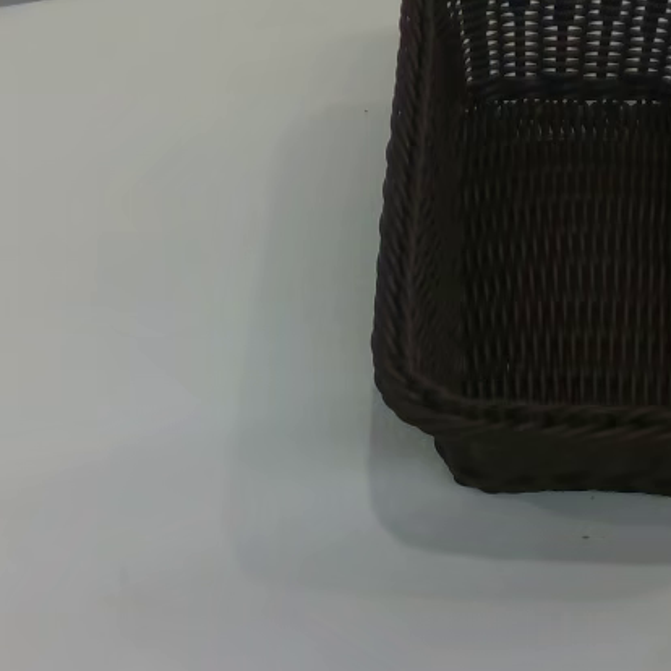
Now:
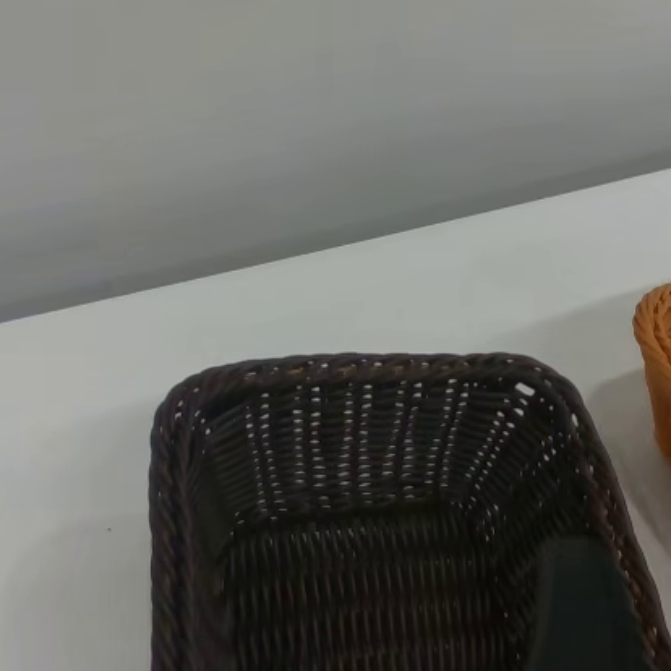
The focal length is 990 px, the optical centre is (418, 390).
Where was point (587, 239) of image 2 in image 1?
out of view
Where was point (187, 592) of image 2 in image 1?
[425, 76]
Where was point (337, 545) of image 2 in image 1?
[559, 128]
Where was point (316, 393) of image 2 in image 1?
out of view
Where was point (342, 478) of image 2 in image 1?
[570, 68]
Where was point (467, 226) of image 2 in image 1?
out of view
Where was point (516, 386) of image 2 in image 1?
out of view
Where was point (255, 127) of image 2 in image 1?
out of view
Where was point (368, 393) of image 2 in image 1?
out of view
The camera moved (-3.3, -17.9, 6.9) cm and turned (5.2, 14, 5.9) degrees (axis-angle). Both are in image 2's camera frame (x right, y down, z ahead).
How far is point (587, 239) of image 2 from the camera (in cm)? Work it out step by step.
Same point in image 1: out of view, so can't triangulate
Depth ~ 71.1 cm
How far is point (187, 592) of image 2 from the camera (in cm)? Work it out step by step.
Same point in image 1: (425, 76)
Lens distortion: small
With the camera's turn undone = (425, 76) rotated by (-5.2, -14, -5.9) degrees = (153, 178)
Disparity in y = 178 - 592 = -414 px
Pixels from centre = 178 - 390 = -212 px
Depth = (focal length * move down - pixels from centre * move ahead) / disparity = (990 * (-17.9) - (-212) * 6.9) / (-414) = (-17721 - (-1462.8)) / (-414) = -16258.2 / (-414) = 39.3 cm
